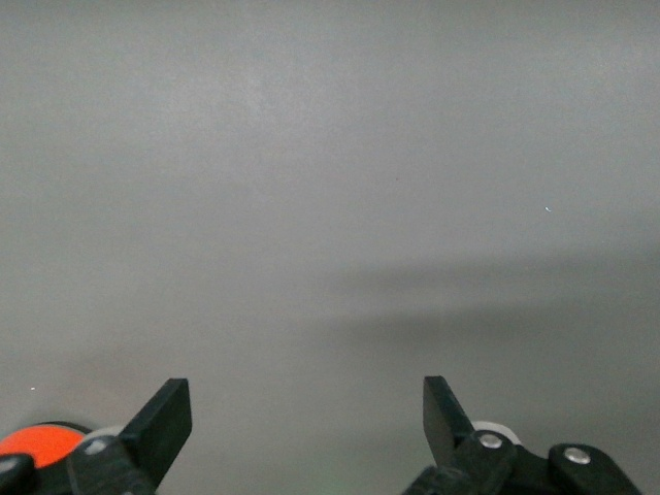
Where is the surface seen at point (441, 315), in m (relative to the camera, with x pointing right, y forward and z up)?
(0.141, 0.519, -0.082)

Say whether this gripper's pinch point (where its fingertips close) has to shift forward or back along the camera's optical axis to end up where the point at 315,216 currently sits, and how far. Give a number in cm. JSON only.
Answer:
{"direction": "forward", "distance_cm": 33.0}

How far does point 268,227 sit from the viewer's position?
19.58 inches

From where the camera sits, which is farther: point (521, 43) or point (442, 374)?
point (442, 374)

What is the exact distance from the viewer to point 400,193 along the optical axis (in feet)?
1.603

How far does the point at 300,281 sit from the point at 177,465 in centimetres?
32.7

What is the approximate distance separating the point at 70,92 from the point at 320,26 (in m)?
0.303

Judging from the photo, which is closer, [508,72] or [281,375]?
[508,72]

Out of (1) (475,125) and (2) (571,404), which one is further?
(2) (571,404)

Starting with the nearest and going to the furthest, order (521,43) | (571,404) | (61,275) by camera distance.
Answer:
(521,43) < (61,275) < (571,404)

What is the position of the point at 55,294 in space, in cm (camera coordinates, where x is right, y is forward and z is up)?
(-36.2, 51.5, -5.5)

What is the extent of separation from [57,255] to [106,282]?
0.069m

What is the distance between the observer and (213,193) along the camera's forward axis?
1.605 feet

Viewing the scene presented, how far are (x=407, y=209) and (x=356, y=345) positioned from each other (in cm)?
19.0

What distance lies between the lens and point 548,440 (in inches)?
21.88

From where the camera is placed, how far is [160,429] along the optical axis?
0.126 metres

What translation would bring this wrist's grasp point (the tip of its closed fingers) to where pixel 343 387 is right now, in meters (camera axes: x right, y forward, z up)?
(0.025, 0.376, -0.121)

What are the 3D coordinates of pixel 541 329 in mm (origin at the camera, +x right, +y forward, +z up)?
(275, 523, -102)

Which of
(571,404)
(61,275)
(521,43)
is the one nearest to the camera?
(521,43)

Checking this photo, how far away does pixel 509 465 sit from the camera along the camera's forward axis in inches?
3.82

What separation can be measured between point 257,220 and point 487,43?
0.339 meters

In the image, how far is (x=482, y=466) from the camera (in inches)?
3.77

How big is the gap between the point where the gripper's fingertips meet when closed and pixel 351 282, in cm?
34.9

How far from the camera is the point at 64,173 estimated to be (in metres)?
0.485

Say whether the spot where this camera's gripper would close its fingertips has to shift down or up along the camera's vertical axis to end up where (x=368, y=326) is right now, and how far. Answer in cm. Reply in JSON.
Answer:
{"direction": "down", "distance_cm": 3.5}

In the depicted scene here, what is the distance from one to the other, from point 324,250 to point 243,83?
21.9cm

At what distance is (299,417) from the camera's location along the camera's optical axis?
54.9cm
